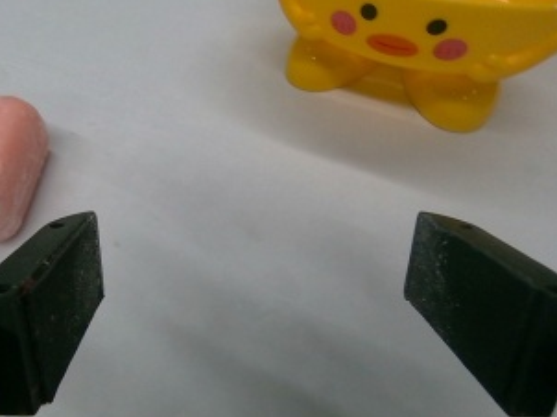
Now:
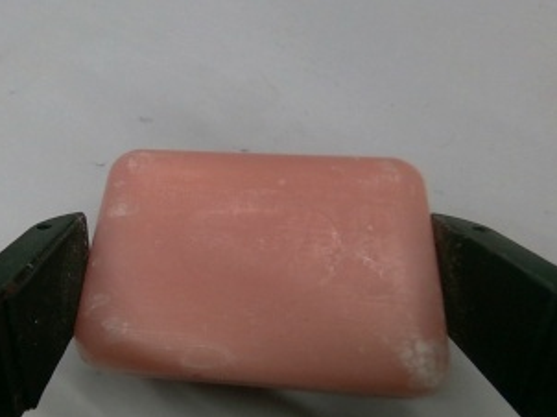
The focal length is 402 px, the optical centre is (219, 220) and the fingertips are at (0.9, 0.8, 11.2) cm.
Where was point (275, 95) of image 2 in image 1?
[6, 76]
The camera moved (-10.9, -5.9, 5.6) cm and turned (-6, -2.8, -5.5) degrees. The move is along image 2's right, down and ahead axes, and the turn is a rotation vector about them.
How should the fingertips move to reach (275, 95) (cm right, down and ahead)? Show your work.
In image 1: (6, 76)
Lens distortion: small
Corrected for the turn = (6, 76) rotated by (6, 2.8, 5.5) degrees = (38, 11)
Shift in x = 38 - 275 = -237 px
Pixels from centre = 38 - 219 = -181 px
Depth = (focal length * move right - pixels from centre * move ahead) / shift = (402 * (-10.9) - (-181) * 5.6) / (-237) = (-4381.8 - (-1013.6)) / (-237) = -3368.2 / (-237) = 14.2 cm
Right of the camera = (x - centre x) * depth / focal length = (275 - 219) * 14.2 / 402 = 2.0 cm
Down from the camera = (y - centre y) * depth / focal length = (95 - 220) * 14.2 / 402 = -4.4 cm
From the fingertips = (right, down, depth) - fingertips = (2.0, -4.4, 14.2) - (0.9, 0.8, 11.2) = (1.1, -5.2, 3.0) cm
Between the fingers? no
